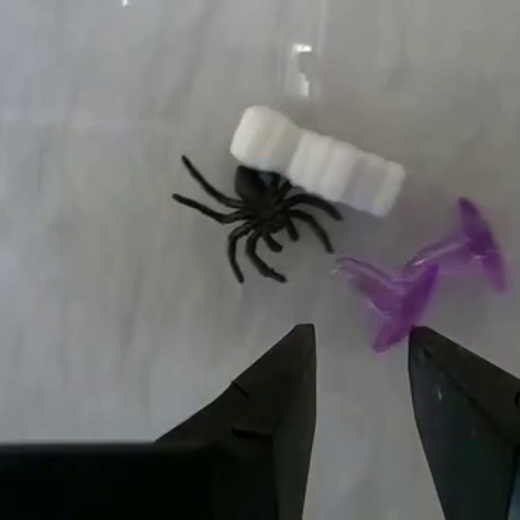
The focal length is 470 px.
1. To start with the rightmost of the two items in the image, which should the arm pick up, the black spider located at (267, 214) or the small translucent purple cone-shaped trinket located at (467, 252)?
the small translucent purple cone-shaped trinket
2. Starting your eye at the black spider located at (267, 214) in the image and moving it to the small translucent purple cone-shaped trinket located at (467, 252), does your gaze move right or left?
right
